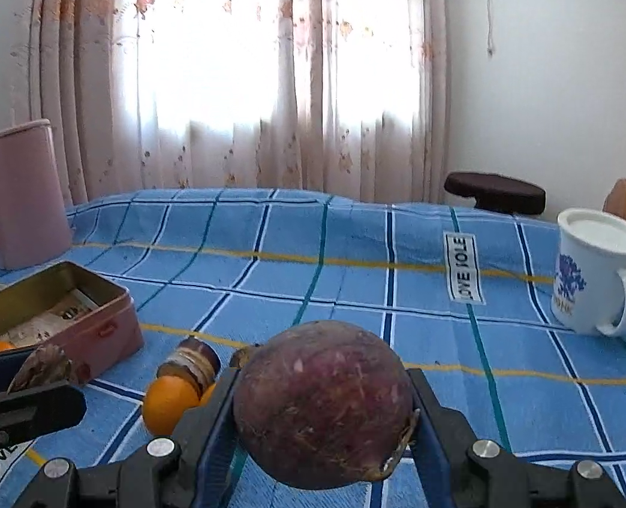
- If I drew a straight line from the point at <361, 153> to the point at <345, 103>, how long would it be?
A) 281 mm
B) 173 mm
- A)
- I'm wondering how far the point at <143, 114> is from the point at <249, 136>.
A) 454 mm
B) 95 mm
C) 207 mm
D) 995 mm
- A)
- What's the range from the camera to the point at <366, 253>?
A) 212 mm
B) 764 mm
C) 402 mm
- C)
- Please identify which of the point at <361, 153> and the point at <143, 114> is nearest the camera.
A) the point at <361, 153>
B) the point at <143, 114>
- B)
- So is the point at <129, 329> further from the camera than 500 mm, would you say?
A) Yes
B) No
- B)
- What's the camera's distance to the point at <345, 103>?
A) 3704 mm
B) 1694 mm
- B)
